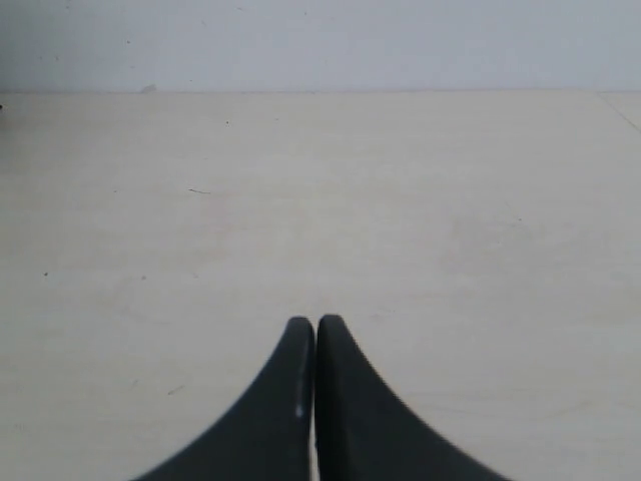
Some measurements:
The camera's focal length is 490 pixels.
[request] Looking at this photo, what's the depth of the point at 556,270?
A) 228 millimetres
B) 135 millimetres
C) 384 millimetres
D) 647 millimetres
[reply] C
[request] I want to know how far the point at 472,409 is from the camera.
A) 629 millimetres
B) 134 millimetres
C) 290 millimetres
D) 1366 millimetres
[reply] C
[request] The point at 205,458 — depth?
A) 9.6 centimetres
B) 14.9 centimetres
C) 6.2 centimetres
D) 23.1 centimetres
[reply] C
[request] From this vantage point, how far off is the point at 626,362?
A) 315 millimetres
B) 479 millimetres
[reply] A
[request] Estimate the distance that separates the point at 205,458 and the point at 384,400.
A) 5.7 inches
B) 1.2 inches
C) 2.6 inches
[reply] B
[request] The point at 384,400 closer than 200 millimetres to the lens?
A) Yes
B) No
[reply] A
